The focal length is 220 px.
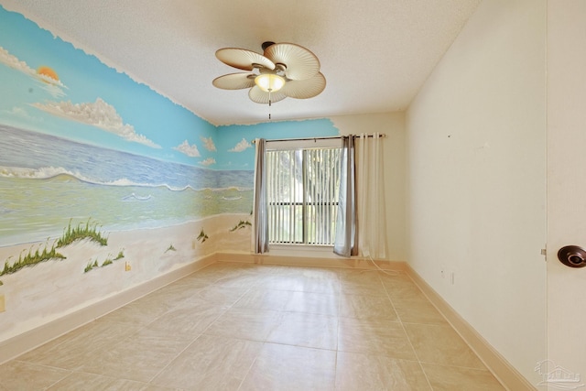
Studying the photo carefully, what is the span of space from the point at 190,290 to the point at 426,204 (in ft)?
9.73

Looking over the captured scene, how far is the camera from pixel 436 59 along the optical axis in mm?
2105

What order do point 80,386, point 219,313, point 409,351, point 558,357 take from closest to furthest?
point 558,357 → point 80,386 → point 409,351 → point 219,313

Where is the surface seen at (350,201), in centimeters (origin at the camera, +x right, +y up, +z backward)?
(90, -10, -343)

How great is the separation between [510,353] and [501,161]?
1.09 meters

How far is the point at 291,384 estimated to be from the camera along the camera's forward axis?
50.4 inches

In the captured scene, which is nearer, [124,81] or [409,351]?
[409,351]

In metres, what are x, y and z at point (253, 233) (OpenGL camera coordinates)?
(-0.69, -0.66, -3.73)

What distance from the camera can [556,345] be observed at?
2.55ft

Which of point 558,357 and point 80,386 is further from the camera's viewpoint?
point 80,386

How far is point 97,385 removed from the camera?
1268 millimetres

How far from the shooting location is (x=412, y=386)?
1.26m

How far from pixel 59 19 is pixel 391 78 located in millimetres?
3016

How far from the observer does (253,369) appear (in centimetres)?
139

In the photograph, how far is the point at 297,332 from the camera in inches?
70.3

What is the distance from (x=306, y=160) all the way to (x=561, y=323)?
127 inches

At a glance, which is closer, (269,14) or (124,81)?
(269,14)

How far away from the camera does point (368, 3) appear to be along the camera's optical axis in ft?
4.88

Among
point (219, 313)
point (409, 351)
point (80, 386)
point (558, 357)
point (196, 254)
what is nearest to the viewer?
point (558, 357)

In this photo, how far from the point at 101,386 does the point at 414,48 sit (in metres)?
3.34

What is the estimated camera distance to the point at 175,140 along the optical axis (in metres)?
3.04

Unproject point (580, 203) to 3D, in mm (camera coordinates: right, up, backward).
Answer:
(1002, -29, -756)

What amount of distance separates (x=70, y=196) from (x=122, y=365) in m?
1.42
